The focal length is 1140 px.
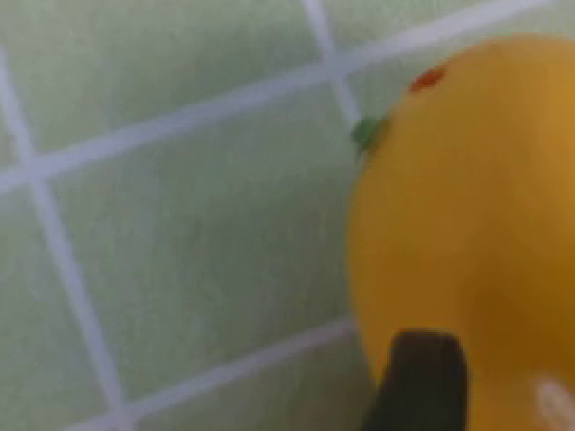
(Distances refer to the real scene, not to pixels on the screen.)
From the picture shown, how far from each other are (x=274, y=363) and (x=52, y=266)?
0.121 ft

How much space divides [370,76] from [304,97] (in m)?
0.011

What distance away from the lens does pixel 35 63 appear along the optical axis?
0.176 meters

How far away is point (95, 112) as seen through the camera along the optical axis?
177mm

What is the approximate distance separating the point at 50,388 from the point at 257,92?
5.5cm

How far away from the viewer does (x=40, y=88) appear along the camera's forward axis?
176 mm

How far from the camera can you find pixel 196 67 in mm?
179

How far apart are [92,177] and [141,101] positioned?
1.4 centimetres

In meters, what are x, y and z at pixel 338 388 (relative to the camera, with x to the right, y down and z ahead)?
(0.008, 0.027, 0.182)

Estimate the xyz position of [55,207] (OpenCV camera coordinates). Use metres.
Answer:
(-0.035, -0.001, 0.176)

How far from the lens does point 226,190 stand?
180 mm

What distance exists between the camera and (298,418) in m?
0.181

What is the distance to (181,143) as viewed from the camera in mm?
179

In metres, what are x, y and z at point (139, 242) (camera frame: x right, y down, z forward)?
(-0.022, 0.004, 0.178)

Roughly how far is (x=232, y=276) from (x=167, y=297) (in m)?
0.010

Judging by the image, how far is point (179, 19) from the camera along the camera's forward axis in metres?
0.179

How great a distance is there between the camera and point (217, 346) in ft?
0.589
